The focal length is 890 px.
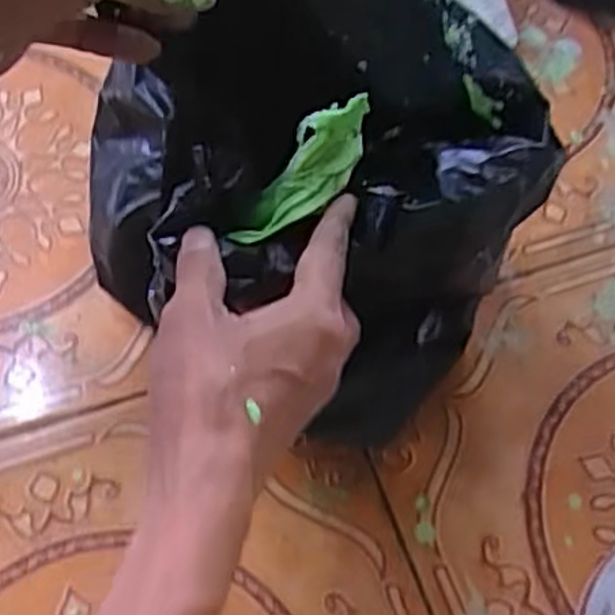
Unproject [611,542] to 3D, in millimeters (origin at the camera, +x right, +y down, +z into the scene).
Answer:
(190, 147, 571)

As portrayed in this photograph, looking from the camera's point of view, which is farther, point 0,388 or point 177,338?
point 0,388

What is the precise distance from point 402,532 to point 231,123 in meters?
0.27

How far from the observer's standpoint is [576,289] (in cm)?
64.5

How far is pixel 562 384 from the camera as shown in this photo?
0.61 m

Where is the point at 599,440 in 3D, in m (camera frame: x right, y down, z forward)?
(0.192, 0.087, 0.599)

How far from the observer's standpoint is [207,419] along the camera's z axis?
1.031 ft

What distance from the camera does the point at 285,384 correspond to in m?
0.34

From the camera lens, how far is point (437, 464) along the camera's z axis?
57.8 centimetres

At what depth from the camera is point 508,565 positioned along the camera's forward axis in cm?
55.8

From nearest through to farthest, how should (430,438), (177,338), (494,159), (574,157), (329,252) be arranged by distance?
1. (177,338)
2. (329,252)
3. (494,159)
4. (430,438)
5. (574,157)

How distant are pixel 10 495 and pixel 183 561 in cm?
30.2

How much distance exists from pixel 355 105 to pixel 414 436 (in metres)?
0.26

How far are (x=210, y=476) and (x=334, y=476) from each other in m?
0.28

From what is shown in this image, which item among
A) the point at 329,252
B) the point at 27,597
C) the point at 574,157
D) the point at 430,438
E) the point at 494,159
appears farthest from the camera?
the point at 574,157

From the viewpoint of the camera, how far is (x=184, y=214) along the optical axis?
0.45 m

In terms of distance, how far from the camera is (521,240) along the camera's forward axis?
648 mm

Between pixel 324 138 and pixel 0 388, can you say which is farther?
pixel 0 388

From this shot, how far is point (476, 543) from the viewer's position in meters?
0.56

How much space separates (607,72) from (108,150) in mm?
425

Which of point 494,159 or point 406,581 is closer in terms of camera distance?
point 494,159

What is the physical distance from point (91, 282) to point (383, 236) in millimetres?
248

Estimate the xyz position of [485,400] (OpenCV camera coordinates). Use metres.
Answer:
(0.118, 0.062, 0.601)
